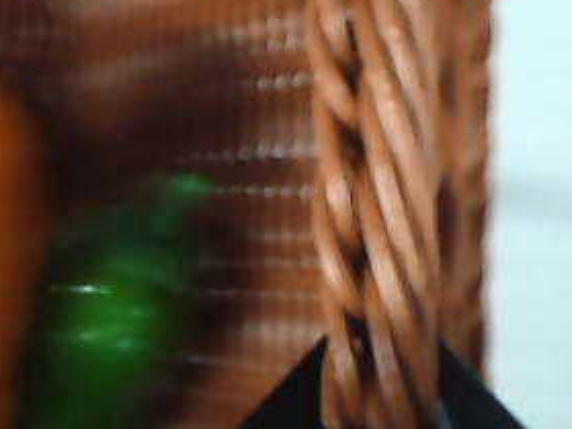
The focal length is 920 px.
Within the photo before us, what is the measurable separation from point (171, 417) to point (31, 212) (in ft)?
0.186

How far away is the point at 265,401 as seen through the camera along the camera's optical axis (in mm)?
109

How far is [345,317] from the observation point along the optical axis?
0.342ft

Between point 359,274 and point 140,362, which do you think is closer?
point 359,274

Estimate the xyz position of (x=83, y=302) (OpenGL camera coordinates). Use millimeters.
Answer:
(-43, -19, -203)

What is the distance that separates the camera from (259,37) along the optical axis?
204 mm

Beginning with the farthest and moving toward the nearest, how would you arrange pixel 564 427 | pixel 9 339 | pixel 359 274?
pixel 564 427 > pixel 9 339 > pixel 359 274

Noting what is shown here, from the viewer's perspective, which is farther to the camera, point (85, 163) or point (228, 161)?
point (85, 163)

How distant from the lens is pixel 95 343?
0.202 meters

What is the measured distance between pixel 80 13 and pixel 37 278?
79 millimetres

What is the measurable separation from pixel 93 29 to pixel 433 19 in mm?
157

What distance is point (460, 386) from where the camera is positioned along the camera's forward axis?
0.110m

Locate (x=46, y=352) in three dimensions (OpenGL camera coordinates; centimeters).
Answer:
(-5.0, -2.9, -20.4)

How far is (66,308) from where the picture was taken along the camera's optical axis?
0.204m

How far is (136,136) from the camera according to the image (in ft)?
0.756

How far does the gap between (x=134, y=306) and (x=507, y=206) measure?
0.141m

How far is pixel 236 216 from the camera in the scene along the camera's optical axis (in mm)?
208

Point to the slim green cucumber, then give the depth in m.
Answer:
(99, 347), 0.202 m
